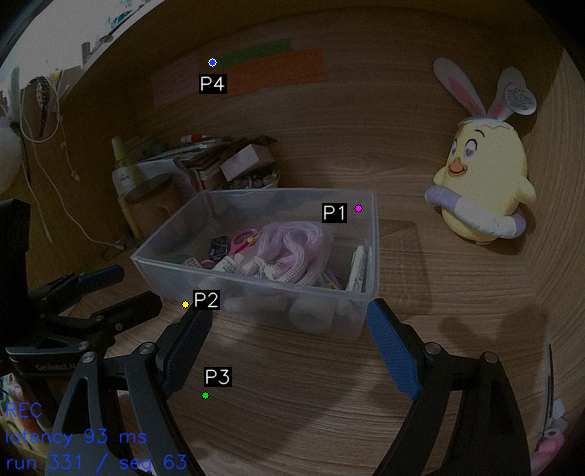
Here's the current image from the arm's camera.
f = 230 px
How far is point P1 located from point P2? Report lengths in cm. 25.1 centimetres
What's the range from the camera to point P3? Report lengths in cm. 16.3 centimetres
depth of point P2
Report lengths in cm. 25.9 centimetres
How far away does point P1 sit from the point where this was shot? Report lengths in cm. 27.4 centimetres
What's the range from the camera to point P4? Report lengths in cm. 31.3 centimetres
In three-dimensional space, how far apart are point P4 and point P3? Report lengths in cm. 51.5 centimetres
